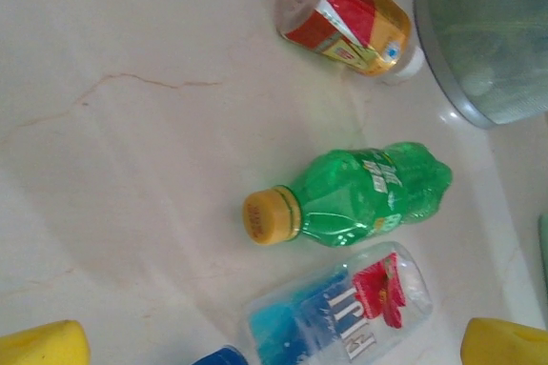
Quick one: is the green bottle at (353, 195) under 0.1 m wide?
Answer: Yep.
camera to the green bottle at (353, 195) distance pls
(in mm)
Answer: 215 mm, roughly.
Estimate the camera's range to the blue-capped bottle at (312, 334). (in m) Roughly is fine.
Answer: I'd say 0.18 m.
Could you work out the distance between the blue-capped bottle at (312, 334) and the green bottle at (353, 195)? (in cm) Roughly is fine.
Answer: Best guess: 8 cm.
